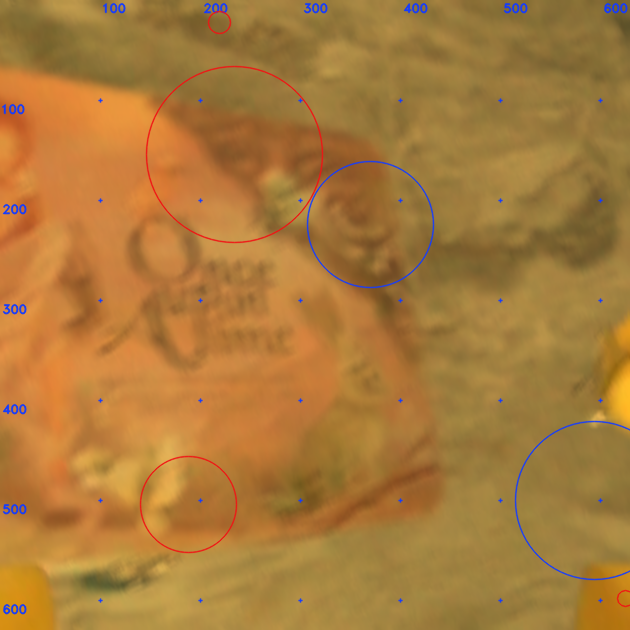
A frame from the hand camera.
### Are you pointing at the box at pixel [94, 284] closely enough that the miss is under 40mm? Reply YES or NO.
NO

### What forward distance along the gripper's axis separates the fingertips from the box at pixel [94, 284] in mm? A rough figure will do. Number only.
150

